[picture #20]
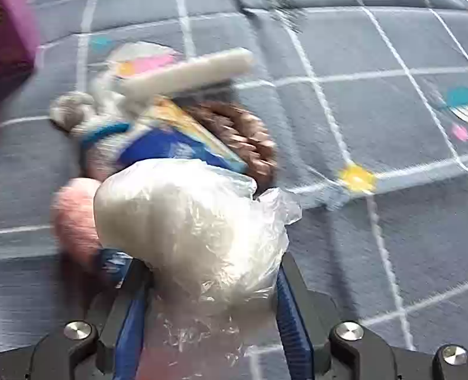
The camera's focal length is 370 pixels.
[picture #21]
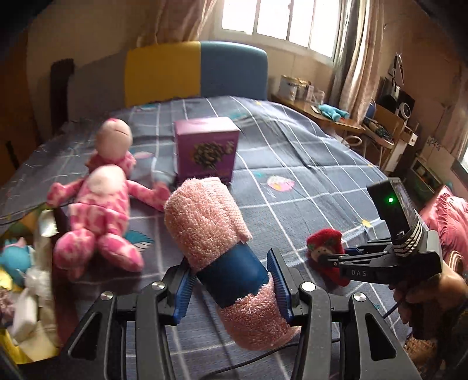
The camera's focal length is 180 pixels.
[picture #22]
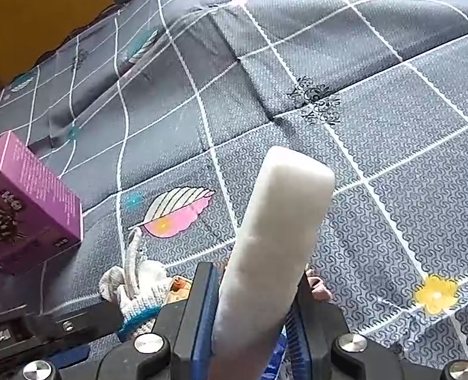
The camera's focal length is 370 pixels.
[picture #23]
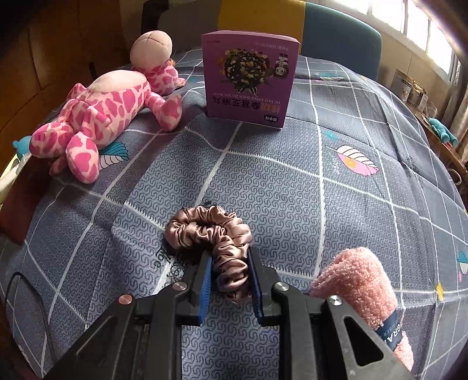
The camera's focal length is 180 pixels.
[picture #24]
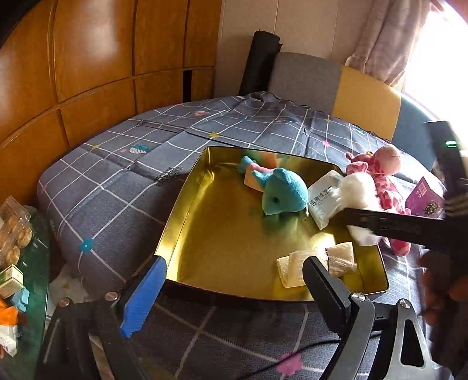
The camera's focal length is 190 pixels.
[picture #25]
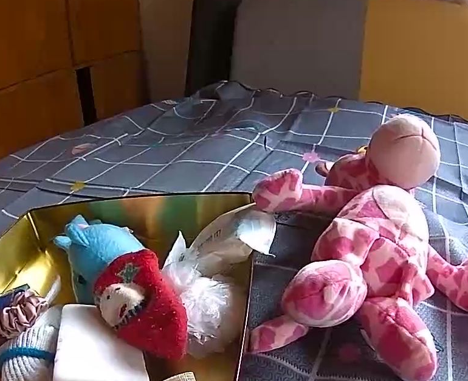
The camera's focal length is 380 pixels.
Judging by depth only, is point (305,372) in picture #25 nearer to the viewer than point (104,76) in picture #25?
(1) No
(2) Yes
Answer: (2)
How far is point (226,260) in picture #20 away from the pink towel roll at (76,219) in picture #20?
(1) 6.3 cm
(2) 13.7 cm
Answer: (2)
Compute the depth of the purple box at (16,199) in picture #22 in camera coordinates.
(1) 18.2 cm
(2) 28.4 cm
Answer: (2)
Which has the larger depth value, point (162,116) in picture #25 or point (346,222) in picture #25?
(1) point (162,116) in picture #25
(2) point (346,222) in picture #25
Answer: (1)
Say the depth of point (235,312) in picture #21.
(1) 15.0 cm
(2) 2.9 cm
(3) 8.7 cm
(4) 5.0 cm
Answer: (3)
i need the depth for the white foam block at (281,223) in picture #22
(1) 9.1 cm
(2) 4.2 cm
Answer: (1)
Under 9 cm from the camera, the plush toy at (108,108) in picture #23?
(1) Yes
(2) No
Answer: (2)
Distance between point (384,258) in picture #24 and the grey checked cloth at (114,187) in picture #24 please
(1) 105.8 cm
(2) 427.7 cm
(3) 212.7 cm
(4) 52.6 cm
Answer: (4)
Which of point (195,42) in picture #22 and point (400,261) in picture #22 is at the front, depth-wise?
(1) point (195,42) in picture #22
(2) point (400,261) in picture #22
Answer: (2)
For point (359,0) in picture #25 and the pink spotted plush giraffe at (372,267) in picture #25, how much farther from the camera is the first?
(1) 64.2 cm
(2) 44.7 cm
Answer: (1)
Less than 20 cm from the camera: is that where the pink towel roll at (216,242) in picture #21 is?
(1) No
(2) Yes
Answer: (2)
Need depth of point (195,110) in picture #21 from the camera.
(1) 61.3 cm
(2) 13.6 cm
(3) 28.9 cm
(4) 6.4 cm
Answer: (1)
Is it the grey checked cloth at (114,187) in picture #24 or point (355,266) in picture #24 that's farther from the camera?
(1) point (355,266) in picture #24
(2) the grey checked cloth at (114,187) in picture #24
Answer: (2)
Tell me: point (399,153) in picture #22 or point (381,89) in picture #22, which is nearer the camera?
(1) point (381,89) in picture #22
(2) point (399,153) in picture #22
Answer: (2)
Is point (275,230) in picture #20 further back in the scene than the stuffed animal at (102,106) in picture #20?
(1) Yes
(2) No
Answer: (2)
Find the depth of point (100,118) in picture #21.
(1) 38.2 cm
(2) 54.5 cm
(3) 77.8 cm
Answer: (2)
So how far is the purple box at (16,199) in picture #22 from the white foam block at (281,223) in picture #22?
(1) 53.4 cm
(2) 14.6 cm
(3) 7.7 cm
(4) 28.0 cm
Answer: (4)
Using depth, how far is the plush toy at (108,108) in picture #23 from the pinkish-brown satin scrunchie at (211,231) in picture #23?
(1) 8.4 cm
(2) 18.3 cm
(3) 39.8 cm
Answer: (2)
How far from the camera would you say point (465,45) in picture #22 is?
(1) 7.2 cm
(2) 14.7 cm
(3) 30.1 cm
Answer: (3)
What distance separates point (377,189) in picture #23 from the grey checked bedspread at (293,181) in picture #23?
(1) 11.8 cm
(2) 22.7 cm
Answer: (1)
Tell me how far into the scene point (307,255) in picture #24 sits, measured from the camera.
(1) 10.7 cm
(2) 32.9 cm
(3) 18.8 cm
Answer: (3)
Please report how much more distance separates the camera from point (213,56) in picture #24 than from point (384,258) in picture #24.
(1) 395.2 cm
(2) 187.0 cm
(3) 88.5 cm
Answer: (3)
